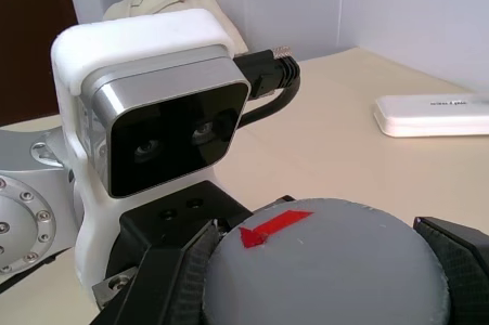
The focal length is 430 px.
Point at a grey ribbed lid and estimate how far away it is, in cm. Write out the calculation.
Pixel: (323, 291)
Edge pixels: (204, 306), (448, 306)
Size in pixels = 448 − 204 = 244 px
Physical size ≈ 4.5 cm
Distance = focal length × physical size ÷ size in pixels = 430 × 4.5 ÷ 244 = 7.9 cm
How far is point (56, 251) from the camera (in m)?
0.188
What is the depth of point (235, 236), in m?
0.096
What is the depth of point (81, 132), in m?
0.112
